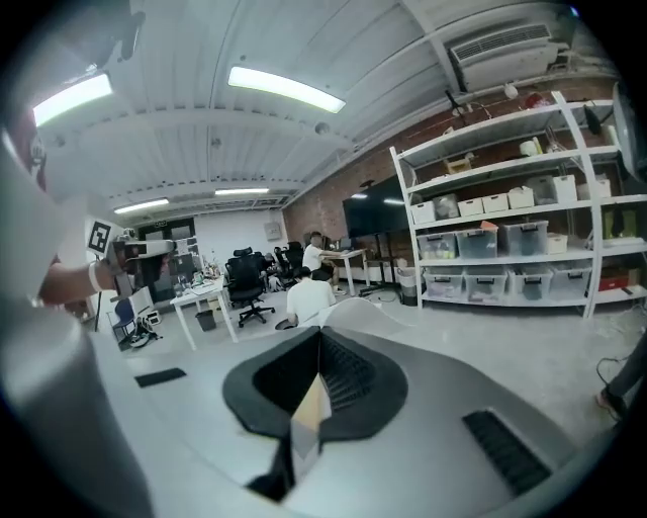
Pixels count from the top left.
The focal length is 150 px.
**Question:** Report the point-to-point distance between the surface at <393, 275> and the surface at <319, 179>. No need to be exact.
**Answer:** 2.7 metres.

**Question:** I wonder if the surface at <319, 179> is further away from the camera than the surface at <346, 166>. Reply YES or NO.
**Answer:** YES.

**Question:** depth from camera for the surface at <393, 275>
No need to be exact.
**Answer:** 2.3 metres.

